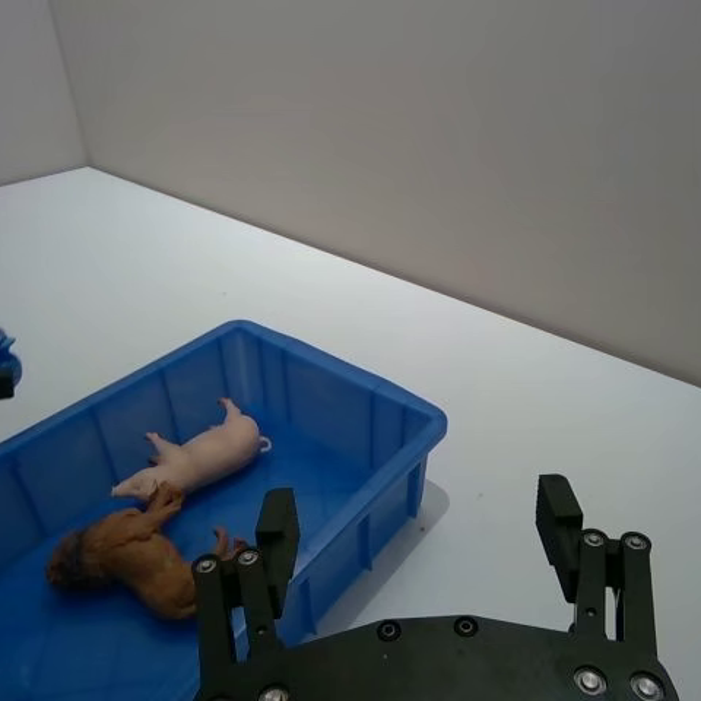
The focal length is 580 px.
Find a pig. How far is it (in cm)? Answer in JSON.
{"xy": [222, 449], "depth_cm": 35.8}
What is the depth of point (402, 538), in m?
0.345
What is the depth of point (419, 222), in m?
0.579
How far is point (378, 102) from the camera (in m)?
0.543
